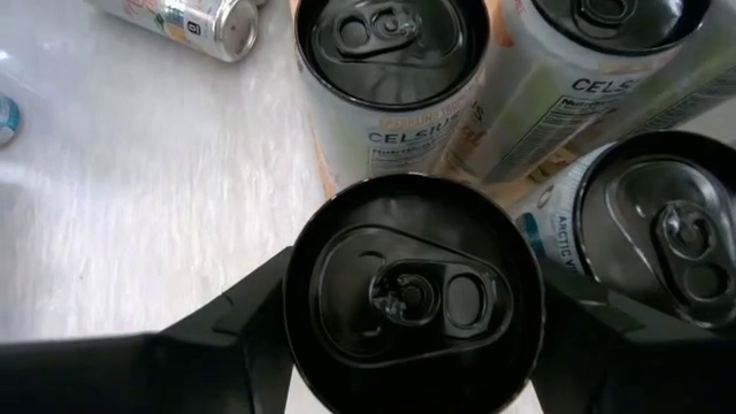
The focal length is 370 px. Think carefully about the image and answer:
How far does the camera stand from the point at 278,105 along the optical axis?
31.8 centimetres

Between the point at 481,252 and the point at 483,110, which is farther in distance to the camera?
the point at 483,110

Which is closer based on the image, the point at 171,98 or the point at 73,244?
the point at 73,244

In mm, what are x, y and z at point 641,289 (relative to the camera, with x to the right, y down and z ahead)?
(73, 22, 98)

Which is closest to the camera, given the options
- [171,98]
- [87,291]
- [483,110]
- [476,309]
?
[476,309]

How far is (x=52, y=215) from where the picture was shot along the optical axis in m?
0.29

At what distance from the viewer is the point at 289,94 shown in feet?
1.05

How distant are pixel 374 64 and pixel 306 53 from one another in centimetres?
1.9

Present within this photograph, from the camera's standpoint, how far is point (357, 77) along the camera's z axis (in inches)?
3.97

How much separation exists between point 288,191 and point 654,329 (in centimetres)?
26.4

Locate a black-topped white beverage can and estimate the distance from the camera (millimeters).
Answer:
[414,292], 78 millimeters

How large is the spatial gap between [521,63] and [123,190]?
0.995 feet

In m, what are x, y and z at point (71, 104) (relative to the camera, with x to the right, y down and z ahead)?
(-0.252, -0.087, 0.317)

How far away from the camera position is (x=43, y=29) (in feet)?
1.10

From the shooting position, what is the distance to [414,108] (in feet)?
0.33

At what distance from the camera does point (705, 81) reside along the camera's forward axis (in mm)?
138

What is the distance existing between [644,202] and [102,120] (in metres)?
0.37

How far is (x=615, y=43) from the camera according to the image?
105 millimetres
